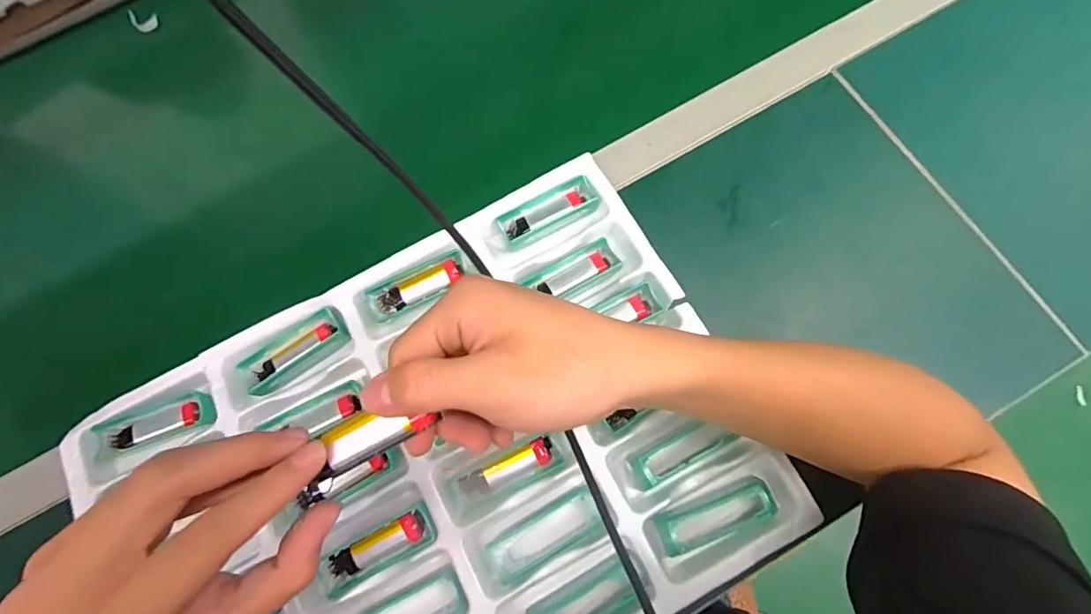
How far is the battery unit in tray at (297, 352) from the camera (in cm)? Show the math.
Opposite edges: (255, 375), (333, 324)
True span ≈ 7.2 cm
Span in the image = √((333 − 255)² + (375 − 324)²) = 93 px
Focal length ≈ 500 px
Distance from the camera = focal length × true span / span in the image = 500 × 7.2 / 93 = 38.7 cm
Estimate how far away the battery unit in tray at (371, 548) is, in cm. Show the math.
Opposite edges: (330, 570), (424, 521)
True span ≈ 7.4 cm
Span in the image = √((424 − 330)² + (570 − 521)²) = 106 px
Distance from the camera = focal length × true span / span in the image = 500 × 7.4 / 106 = 34.9 cm
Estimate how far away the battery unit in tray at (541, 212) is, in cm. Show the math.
Opposite edges: (506, 235), (582, 194)
True span ≈ 7.0 cm
Span in the image = √((582 − 506)² + (235 − 194)²) = 86 px
Distance from the camera = focal length × true span / span in the image = 500 × 7.0 / 86 = 40.7 cm
